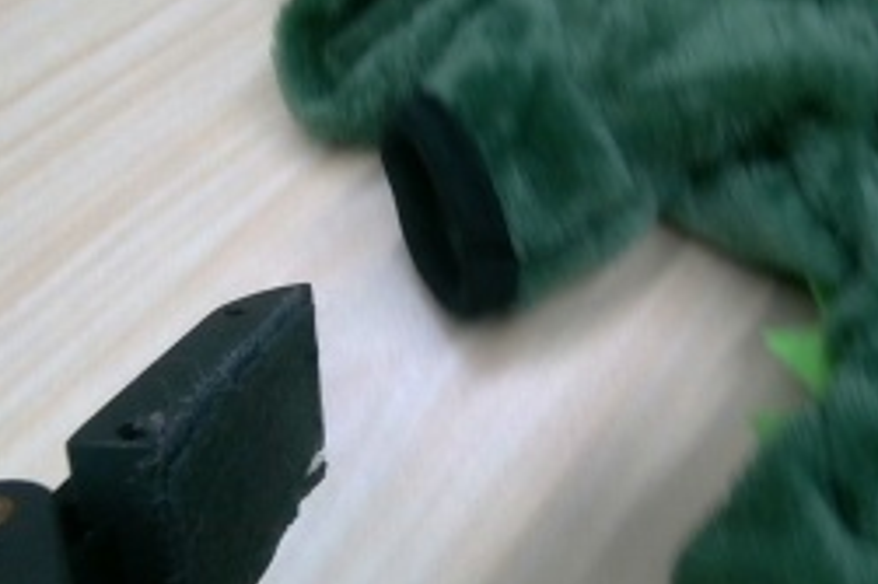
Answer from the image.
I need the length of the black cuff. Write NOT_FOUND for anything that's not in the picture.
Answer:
0.049 m
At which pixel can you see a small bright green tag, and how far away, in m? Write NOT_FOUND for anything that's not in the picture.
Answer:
[802, 351], 0.173 m
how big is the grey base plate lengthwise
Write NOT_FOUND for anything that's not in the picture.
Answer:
NOT_FOUND
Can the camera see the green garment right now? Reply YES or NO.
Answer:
YES
